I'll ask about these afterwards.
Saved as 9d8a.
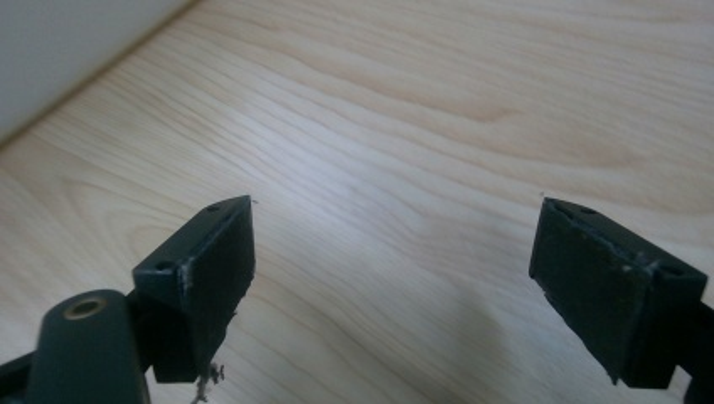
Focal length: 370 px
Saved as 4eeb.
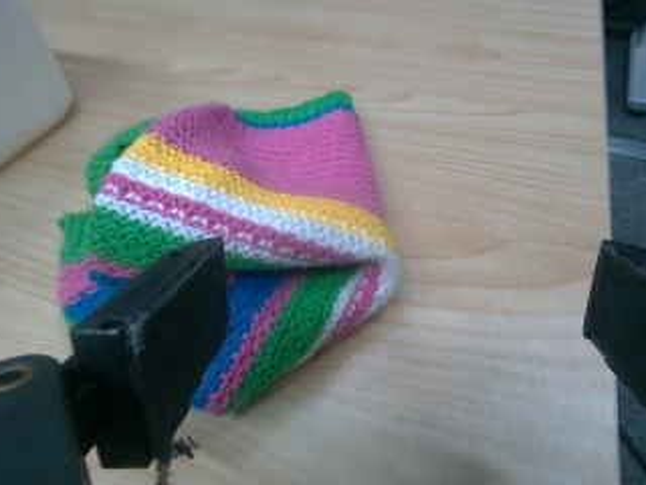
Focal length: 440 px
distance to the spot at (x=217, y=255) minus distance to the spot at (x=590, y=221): -9 cm
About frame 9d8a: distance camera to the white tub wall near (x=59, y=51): 17 cm
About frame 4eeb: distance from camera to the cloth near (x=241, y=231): 14 cm
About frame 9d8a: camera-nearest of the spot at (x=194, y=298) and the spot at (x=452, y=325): The spot at (x=194, y=298)
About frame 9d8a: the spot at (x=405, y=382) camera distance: 11 cm
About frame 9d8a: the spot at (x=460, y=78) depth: 18 cm
